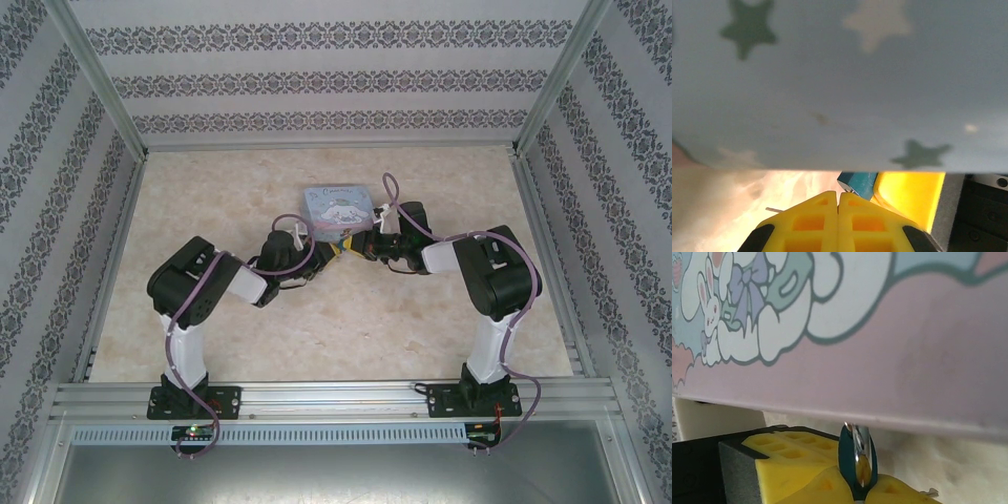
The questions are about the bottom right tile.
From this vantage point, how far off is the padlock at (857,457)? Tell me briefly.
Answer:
The estimated depth of the padlock at (857,457) from the camera is 8.8 cm.
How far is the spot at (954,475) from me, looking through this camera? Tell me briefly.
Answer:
From the viewpoint of this photo, the spot at (954,475) is 13.2 cm away.
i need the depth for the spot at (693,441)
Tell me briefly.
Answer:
The distance from the camera to the spot at (693,441) is 14.9 cm.
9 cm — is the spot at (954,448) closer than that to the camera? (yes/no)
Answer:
No.
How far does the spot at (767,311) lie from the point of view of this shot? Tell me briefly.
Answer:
The camera sees the spot at (767,311) at a depth of 9.9 cm.
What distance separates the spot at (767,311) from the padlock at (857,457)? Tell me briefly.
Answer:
A string stretched from the spot at (767,311) to the padlock at (857,457) would measure 5.5 cm.
